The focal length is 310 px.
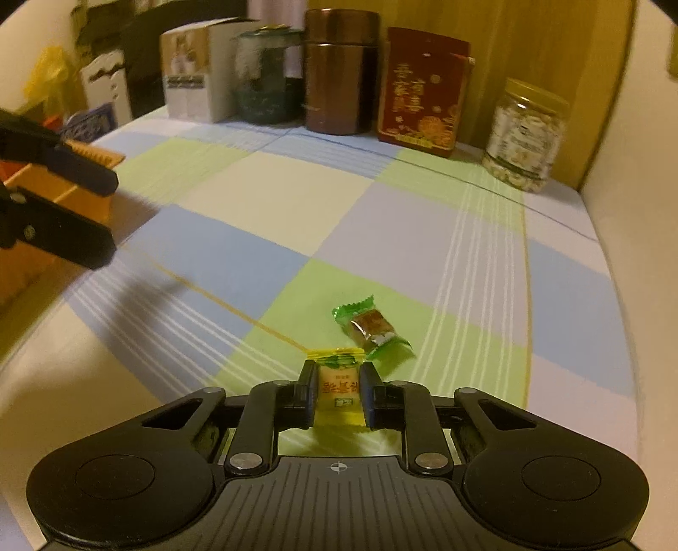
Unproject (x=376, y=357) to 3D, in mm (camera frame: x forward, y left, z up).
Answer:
(173, -22, -35)

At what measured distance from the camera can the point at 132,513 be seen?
3.6 cm

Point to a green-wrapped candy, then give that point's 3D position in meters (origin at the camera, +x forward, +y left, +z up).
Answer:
(371, 326), at (0.177, -0.019, -0.019)

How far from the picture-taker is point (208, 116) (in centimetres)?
44.6

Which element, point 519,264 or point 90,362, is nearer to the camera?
point 90,362

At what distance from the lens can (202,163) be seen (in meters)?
0.342

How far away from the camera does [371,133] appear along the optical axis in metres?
0.428

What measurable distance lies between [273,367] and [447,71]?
0.382m

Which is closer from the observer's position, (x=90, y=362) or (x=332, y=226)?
(x=90, y=362)

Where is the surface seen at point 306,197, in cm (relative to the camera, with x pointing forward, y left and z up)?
(28.6, 2.9, 9.0)

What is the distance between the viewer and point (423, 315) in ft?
0.649

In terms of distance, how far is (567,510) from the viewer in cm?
3.5

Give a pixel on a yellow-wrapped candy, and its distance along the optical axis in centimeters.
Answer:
(339, 388), 13.4 centimeters

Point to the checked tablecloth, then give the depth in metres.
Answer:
(276,204), 0.277 metres

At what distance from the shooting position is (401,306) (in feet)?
0.662

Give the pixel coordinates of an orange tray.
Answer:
[95, 155]

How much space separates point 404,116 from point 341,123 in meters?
0.093

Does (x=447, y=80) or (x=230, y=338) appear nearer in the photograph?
(x=230, y=338)

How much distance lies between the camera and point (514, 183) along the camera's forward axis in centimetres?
34.8

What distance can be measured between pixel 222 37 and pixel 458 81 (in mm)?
368

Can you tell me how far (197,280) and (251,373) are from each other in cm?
8.5
